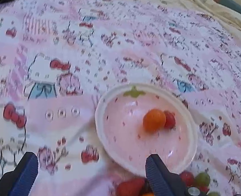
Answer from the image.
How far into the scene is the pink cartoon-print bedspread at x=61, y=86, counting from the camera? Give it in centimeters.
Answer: 30.3 centimeters
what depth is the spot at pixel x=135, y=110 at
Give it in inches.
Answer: 13.6 inches
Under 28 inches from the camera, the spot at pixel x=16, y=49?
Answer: yes
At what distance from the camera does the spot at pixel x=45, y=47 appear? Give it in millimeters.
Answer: 378 millimeters
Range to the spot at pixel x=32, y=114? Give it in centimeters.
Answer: 25.8 centimeters
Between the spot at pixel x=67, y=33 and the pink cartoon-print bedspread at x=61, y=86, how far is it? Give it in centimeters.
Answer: 21.5 centimeters
